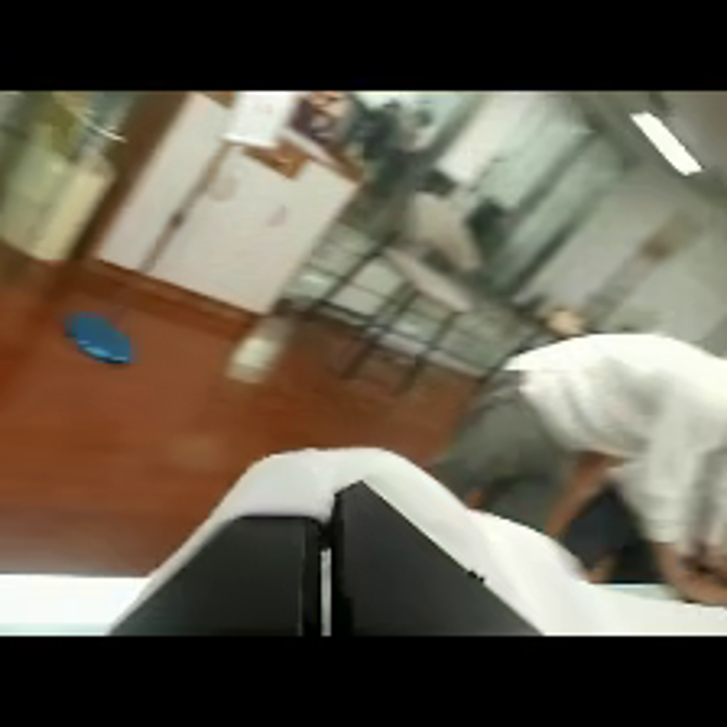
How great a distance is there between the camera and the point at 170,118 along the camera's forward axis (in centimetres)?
305.5

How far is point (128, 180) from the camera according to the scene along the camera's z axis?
10.309 ft
